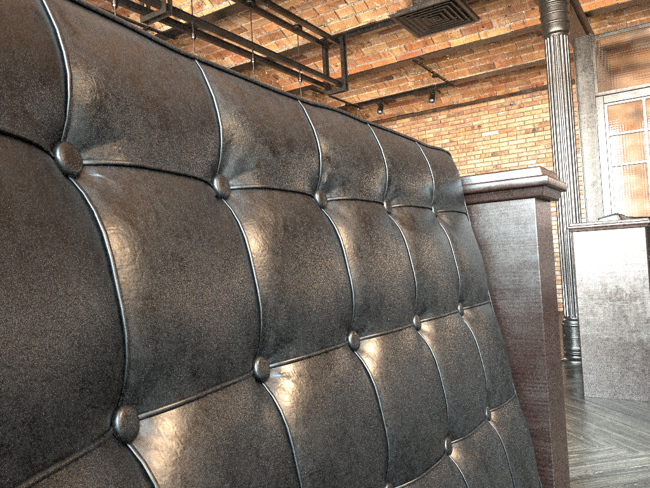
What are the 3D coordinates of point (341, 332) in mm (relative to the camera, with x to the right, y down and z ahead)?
(18, 98, 622)

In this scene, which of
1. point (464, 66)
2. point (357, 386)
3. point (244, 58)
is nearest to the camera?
point (357, 386)

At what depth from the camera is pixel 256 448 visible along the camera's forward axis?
17.5 inches

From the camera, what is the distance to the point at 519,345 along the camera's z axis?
3.57ft

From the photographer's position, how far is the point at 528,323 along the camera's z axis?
1.08 m

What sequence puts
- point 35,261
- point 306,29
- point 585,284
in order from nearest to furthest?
point 35,261
point 585,284
point 306,29

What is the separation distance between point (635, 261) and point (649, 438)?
3.82 ft

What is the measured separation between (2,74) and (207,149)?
8.5 inches

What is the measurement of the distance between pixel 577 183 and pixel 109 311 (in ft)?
17.0

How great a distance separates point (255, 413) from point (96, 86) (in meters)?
0.28

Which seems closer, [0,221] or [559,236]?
[0,221]

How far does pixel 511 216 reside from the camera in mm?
1094

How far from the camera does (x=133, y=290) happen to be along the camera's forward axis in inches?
14.5

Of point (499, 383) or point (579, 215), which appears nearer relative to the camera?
point (499, 383)

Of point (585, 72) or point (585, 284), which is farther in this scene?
point (585, 72)

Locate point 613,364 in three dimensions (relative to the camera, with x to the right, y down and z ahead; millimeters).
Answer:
(1868, 779, 3644)

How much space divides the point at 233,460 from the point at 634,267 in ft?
12.3

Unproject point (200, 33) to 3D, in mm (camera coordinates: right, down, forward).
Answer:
(-1034, -1753, 4690)

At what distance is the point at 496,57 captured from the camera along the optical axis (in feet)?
24.9

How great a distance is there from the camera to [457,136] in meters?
9.79

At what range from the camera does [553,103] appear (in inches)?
196

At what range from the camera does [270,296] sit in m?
0.52

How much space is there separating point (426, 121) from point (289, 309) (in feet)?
32.8
